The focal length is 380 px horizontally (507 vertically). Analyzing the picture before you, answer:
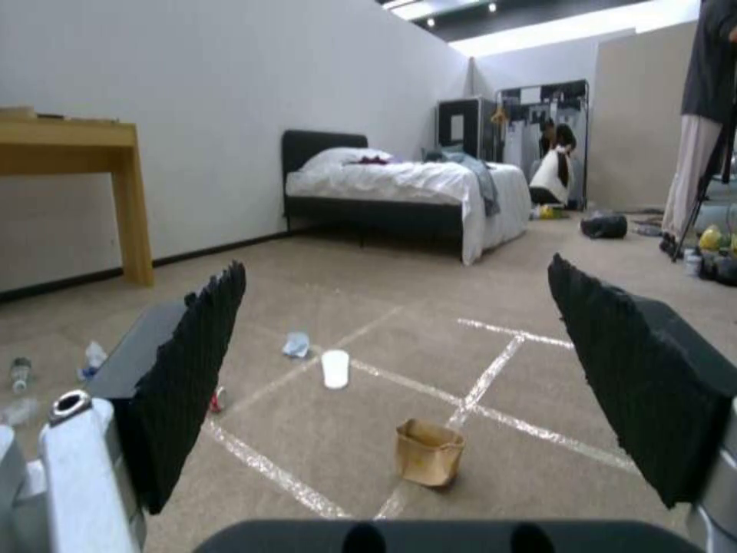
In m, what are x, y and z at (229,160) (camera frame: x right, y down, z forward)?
(-1.289, -0.791, 3.387)

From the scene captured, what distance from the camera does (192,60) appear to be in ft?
10.006

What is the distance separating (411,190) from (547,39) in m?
4.789

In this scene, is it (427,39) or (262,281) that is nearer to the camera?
(262,281)

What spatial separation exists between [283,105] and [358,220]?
128.2 centimetres

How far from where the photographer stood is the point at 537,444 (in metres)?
1.031

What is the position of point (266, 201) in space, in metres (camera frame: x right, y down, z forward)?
(-1.047, -0.568, 3.751)

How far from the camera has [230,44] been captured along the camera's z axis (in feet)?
10.880

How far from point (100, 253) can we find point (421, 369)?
8.051 ft

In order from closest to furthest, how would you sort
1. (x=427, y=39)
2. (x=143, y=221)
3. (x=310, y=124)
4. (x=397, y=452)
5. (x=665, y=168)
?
(x=397, y=452)
(x=143, y=221)
(x=310, y=124)
(x=665, y=168)
(x=427, y=39)

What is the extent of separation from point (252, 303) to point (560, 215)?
13.772ft

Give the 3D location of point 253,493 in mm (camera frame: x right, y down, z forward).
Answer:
(-286, 394, 907)

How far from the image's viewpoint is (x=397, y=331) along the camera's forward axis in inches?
69.03

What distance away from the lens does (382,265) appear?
2849 mm

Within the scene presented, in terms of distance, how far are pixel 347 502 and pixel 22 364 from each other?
1346mm

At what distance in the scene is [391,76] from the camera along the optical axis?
5.388m

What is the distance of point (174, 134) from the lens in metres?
2.976

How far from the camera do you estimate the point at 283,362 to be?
1.501 meters

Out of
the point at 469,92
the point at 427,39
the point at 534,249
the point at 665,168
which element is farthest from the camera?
the point at 469,92

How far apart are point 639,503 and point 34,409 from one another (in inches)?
67.60

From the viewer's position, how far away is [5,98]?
2.182 metres

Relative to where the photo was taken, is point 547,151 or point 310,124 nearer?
point 310,124

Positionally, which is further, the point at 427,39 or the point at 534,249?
the point at 427,39
